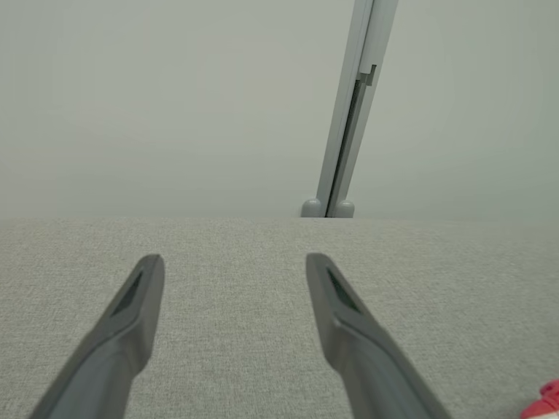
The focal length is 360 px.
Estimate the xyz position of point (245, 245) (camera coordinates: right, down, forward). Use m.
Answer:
(-0.034, 0.036, 0.358)

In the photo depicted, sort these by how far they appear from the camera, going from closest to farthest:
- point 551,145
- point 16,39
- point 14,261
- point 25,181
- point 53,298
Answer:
point 53,298 < point 14,261 < point 16,39 < point 25,181 < point 551,145

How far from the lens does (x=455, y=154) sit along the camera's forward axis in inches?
30.60

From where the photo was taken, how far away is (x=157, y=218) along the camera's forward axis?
399mm

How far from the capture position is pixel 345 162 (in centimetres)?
75.8

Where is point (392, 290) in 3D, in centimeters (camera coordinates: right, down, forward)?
(9.5, 6.9, 31.0)

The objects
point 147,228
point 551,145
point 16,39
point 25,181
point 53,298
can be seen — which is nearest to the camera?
point 53,298

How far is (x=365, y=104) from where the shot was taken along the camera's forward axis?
2.297 ft

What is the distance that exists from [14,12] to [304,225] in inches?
22.04

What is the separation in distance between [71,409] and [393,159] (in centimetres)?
76.8

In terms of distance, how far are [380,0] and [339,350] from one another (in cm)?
67.7

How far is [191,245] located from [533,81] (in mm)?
732

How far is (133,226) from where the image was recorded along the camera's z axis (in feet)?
1.234

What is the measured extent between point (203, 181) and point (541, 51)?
26.19 inches

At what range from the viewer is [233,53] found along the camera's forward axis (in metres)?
0.620

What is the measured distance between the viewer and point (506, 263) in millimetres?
378

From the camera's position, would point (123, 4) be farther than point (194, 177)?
No

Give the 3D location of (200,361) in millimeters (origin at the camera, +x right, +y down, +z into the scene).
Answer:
(-51, 98, 220)

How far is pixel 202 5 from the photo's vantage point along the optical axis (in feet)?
1.900

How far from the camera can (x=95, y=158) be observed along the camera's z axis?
658mm

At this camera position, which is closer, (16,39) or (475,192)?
(16,39)

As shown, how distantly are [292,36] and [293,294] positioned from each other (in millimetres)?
491

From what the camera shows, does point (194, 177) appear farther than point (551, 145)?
No
